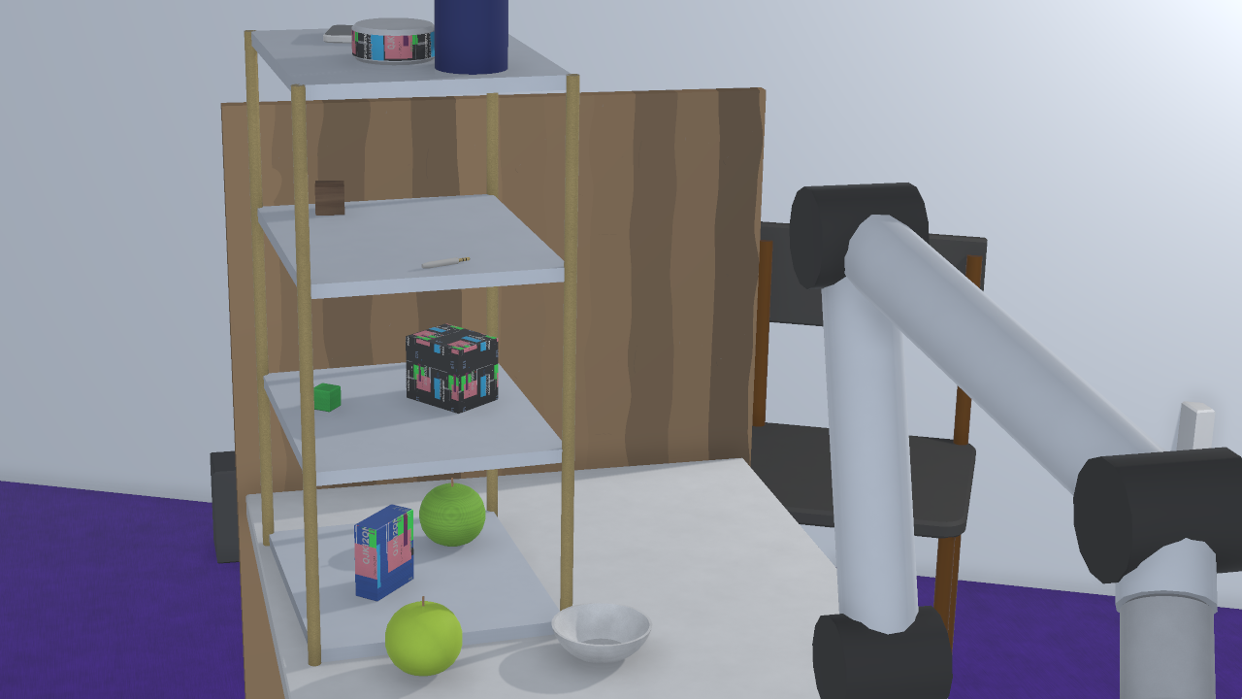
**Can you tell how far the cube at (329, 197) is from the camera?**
About 224 cm.

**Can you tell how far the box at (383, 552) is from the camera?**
About 222 cm.

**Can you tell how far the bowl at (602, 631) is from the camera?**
About 218 cm.

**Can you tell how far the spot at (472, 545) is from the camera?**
About 238 cm.

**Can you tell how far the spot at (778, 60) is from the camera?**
About 410 cm.

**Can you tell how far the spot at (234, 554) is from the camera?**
About 436 cm.

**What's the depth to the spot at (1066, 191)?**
About 406 cm.

